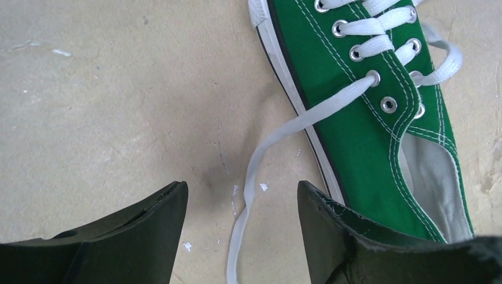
1. The shoe at (346,45) sits on which side of the fingers, left or right? Tell me briefly.
The shoe at (346,45)? right.
2. Would moving the gripper 2 centimeters in its pointing direction leave it still before the shoe at (346,45)?
yes
